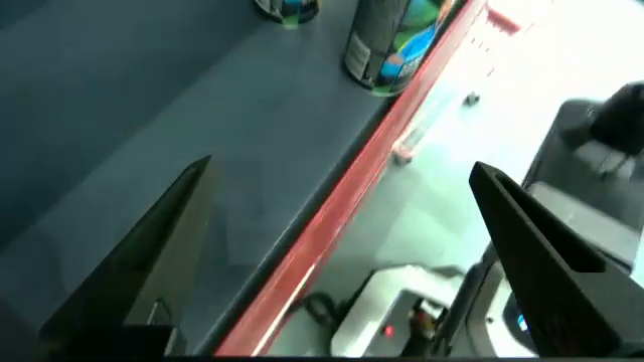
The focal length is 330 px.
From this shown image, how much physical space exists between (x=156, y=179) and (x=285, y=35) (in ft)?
0.600

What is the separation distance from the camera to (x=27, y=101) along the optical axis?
251mm

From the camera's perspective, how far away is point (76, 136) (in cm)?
24.4

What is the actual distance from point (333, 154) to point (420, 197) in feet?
3.477

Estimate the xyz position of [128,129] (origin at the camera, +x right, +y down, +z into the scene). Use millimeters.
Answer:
(-152, -46, 253)

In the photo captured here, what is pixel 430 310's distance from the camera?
0.989m

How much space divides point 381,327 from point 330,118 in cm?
80.4

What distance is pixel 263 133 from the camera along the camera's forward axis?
0.267m

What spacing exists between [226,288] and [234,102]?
15.2 centimetres

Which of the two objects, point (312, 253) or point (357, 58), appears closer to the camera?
point (312, 253)

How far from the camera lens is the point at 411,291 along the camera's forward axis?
98.4cm

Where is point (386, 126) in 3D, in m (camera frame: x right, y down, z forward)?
(0.057, -0.055, 0.290)

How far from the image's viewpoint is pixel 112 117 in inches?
10.03

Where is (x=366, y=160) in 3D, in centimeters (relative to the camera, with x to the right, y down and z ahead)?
(3.6, -2.3, 27.3)

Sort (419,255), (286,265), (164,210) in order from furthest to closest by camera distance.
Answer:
1. (419,255)
2. (286,265)
3. (164,210)

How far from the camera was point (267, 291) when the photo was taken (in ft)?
0.701

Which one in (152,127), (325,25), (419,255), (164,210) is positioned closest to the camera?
(164,210)

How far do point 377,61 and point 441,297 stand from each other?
0.914 meters

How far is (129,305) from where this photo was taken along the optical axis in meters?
0.071

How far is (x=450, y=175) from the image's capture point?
4.321ft

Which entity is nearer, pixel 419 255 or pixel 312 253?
pixel 312 253

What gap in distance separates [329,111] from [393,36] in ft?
0.255

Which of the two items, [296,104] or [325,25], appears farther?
[325,25]
